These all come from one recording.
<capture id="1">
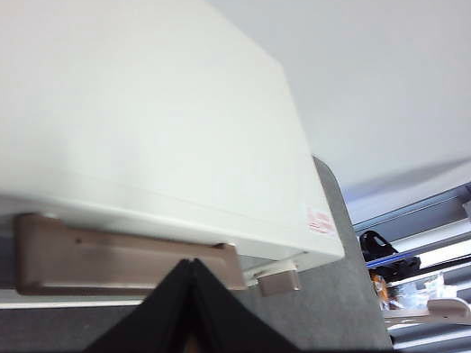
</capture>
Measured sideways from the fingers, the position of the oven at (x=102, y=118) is 4.1 cm left.
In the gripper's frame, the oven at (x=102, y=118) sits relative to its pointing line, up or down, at 3.6 cm up.
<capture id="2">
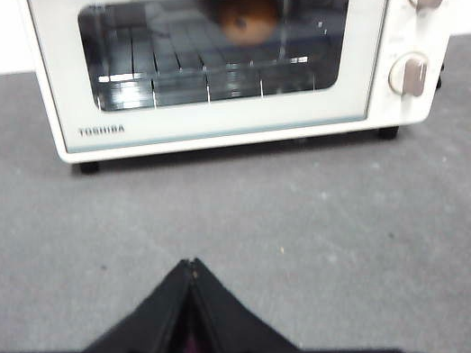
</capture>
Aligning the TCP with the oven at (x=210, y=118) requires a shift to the right.
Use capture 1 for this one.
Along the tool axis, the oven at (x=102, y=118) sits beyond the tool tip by 8.2 cm.
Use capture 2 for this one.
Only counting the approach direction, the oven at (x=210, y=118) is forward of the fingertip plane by 28.1 cm.
